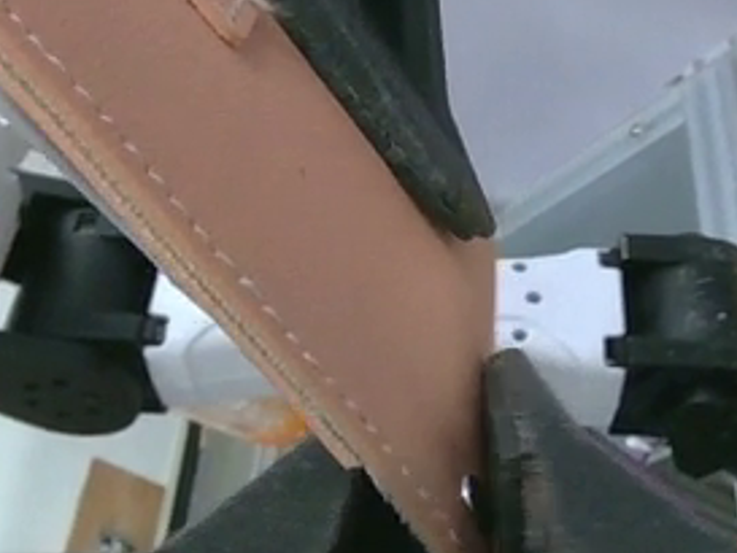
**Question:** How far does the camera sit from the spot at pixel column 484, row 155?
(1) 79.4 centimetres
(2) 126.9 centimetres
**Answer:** 1

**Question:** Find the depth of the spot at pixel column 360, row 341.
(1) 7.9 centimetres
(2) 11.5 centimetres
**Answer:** 2

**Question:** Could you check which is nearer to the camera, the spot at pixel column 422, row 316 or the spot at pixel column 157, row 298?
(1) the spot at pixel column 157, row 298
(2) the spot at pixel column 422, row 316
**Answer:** 2

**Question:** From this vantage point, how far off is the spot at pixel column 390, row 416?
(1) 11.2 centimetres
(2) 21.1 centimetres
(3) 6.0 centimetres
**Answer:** 1

